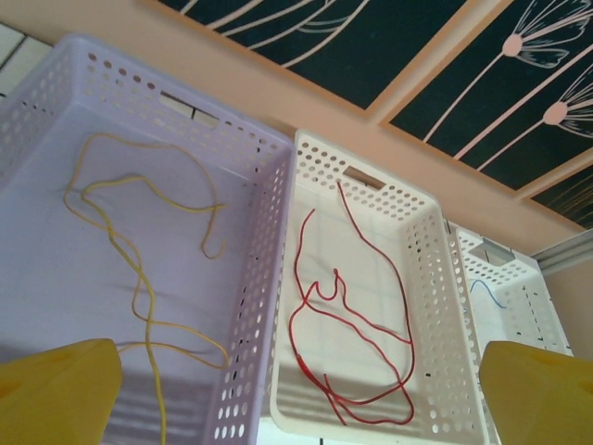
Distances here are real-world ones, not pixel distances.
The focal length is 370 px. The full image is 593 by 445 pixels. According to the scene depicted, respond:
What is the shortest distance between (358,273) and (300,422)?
25.4 centimetres

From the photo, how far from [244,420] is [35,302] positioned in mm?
195

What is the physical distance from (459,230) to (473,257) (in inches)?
3.21

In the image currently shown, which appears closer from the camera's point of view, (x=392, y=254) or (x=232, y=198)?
(x=232, y=198)

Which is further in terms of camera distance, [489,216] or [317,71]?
[489,216]

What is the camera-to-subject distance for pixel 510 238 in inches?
31.15

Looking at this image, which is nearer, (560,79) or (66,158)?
(66,158)

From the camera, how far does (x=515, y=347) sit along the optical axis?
83 millimetres

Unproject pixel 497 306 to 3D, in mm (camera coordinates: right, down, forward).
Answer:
(356, 144, 640)

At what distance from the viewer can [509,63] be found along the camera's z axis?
0.450 m

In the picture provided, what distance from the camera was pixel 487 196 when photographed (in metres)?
0.669

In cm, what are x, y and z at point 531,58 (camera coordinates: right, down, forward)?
(29.1, -20.3, 44.5)

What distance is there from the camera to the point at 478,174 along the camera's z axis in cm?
62.1

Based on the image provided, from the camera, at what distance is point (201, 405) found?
32.4 cm

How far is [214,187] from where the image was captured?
44.8cm

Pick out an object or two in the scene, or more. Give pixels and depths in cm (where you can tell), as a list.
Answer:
- purple basket [270, 279]: 33.6 cm
- red cable [348, 308]
- yellow cable [136, 266]

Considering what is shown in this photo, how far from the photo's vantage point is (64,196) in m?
0.349

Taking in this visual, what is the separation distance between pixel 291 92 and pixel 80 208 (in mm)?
291
